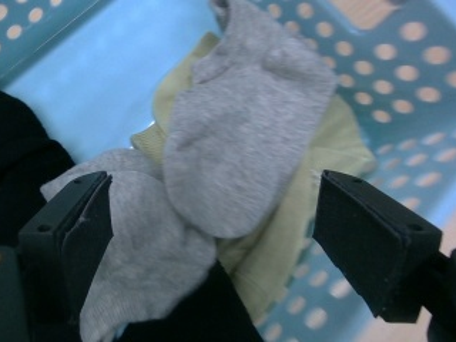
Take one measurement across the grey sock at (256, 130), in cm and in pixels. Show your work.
Physical size ≈ 7.3 cm
Edge pixels: (180, 94), (302, 153)
Size in the image = √((302 − 180)² + (153 − 94)²) = 136 px
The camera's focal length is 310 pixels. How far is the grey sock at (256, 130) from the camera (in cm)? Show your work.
Distance from the camera = focal length × physical size / size in the image = 310 × 7.3 / 136 = 16.6 cm
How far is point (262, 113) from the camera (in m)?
0.174
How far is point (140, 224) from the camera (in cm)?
13.7
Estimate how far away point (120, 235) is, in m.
0.135
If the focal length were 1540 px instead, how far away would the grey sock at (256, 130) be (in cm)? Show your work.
Distance from the camera = focal length × physical size / size in the image = 1540 × 7.3 / 136 = 82.7 cm
